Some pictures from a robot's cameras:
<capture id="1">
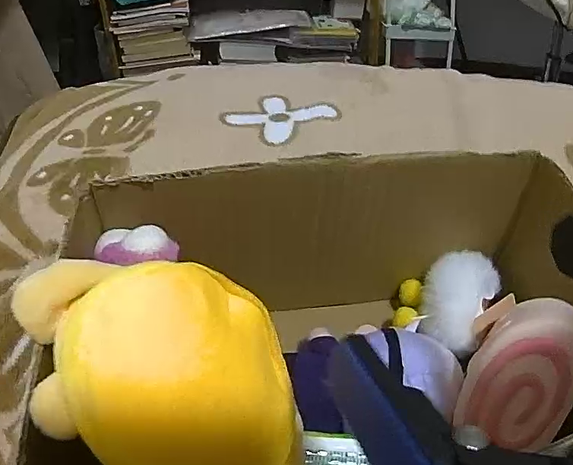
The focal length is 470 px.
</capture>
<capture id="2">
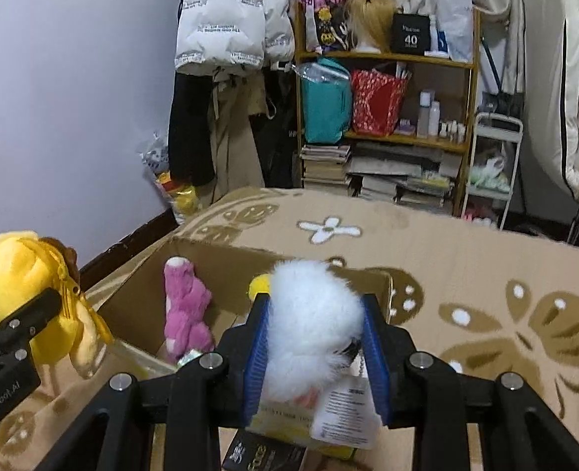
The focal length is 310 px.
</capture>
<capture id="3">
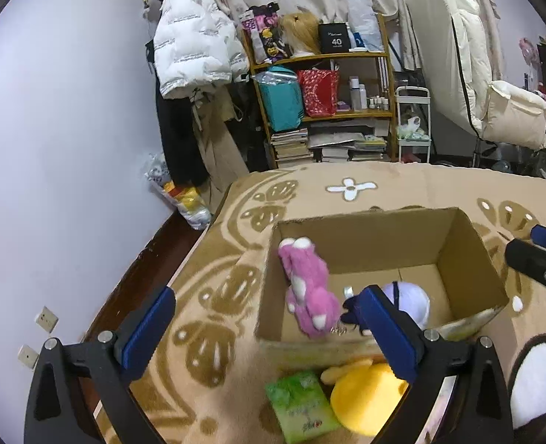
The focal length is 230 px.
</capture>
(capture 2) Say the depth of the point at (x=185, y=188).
122.7 cm
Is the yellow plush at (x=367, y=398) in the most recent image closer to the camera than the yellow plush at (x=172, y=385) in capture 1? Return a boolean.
false
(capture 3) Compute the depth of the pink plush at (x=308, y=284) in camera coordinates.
22.9 cm
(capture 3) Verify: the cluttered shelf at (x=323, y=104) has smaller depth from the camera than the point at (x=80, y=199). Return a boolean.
false
